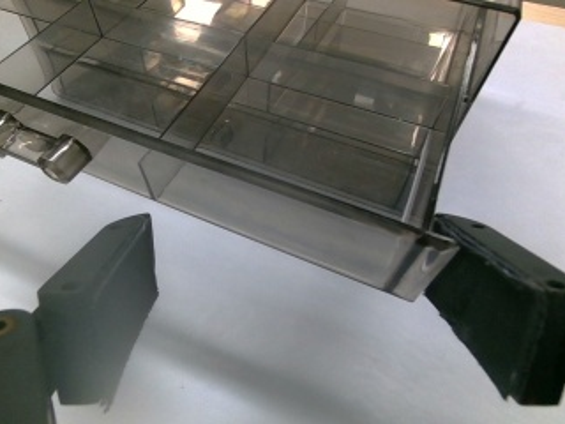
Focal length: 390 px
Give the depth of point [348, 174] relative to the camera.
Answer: 19.2 cm
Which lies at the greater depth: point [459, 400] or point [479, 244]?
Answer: point [459, 400]
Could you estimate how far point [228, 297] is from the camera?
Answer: 16.7 cm
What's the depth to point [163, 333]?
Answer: 15.6 cm
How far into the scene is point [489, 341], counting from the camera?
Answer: 7.8 cm
